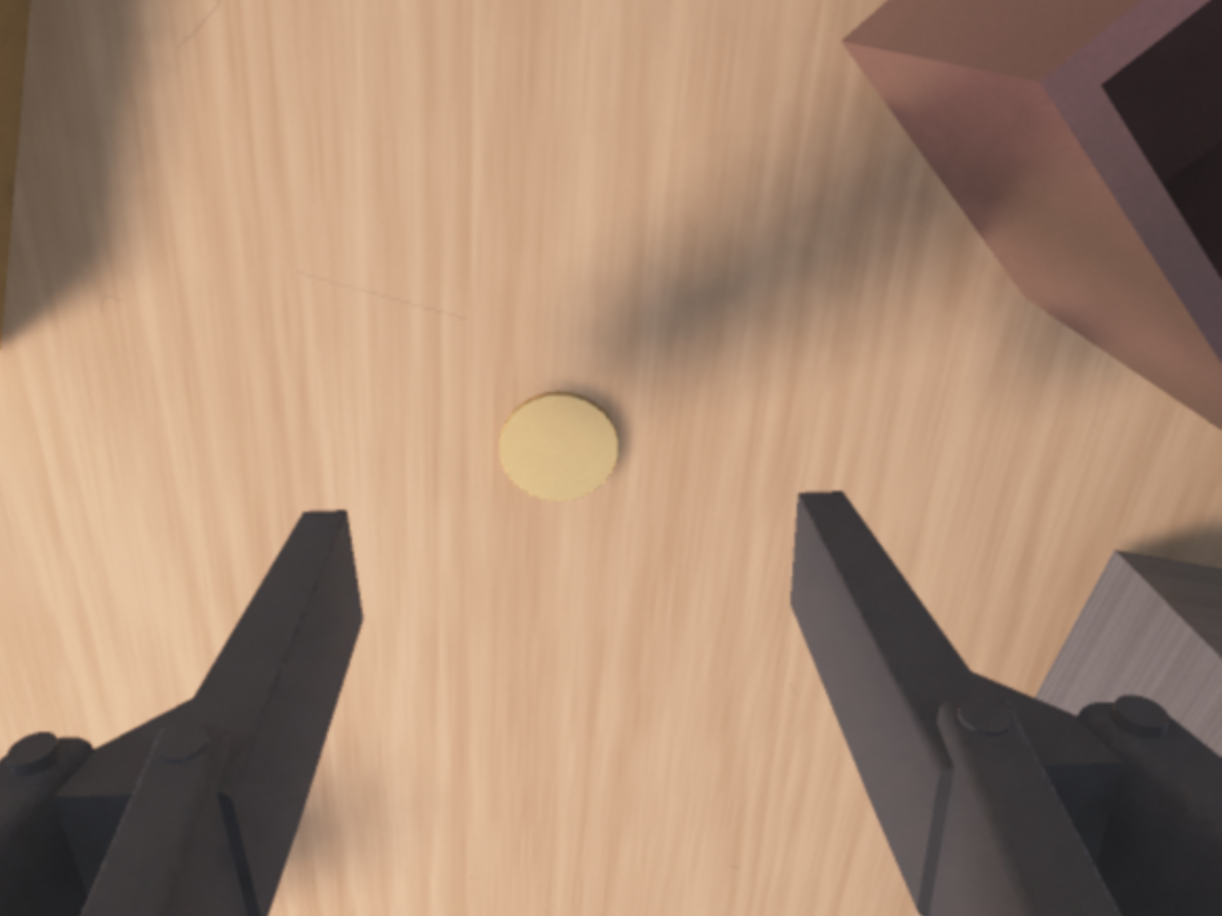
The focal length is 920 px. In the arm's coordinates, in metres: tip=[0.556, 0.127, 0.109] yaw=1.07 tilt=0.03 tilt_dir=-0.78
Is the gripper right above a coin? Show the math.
Coin: at (558, 445)
Spot straight below the gripper: (571, 451)
Error right in the image ≈ -0.002 m
Error up in the image ≈ 0.002 m
Image right, in the arm's axes = (cos(yaw), sin(yaw)) = (cos(1.07), sin(1.07)) = (0.480, 0.877)
Image up, in the arm's axes = (-sin(yaw), cos(yaw)) = (-0.877, 0.480)
Move = error right * image right + error up * image up = -0.002 * (0.480, 0.877) + 0.002 * (-0.877, 0.480) = (-0.003, -0.001) m
Target = tip + move = (0.556, 0.127) + (-0.003, -0.001) = (0.553, 0.126) m
Distance to move = sqrt((-0.003)^2 + (-0.001)^2) = 0.003 m
Lined up (within 0.02 m)? 0.003 < 0.02, so yes
